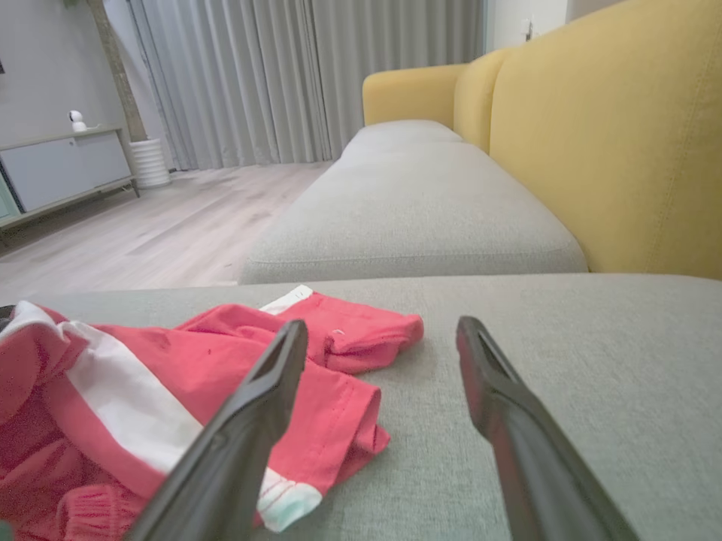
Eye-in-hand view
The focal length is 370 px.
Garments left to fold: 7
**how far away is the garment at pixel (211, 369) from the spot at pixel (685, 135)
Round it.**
22 inches

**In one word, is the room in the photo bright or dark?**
Bright

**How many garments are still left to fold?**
7 garments

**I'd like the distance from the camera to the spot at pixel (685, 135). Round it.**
17 inches

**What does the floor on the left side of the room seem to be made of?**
Wood or wood-look planks

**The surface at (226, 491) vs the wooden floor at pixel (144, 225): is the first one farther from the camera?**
no

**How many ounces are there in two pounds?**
There are 32 ounces in two pounds.

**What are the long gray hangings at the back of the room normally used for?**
They are normally used to cover a window and block light or give privacy.

